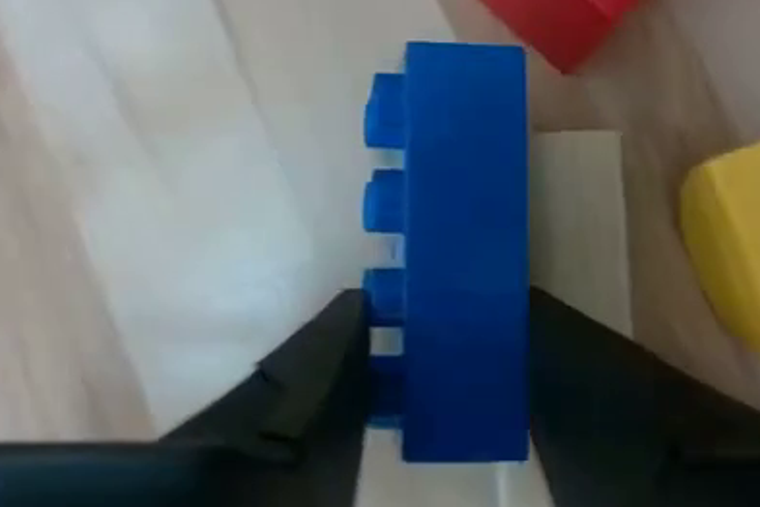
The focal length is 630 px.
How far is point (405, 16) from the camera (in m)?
0.13
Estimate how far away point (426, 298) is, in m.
0.09
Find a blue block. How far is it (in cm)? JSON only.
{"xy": [457, 235], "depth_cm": 9.0}
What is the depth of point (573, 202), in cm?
10.6
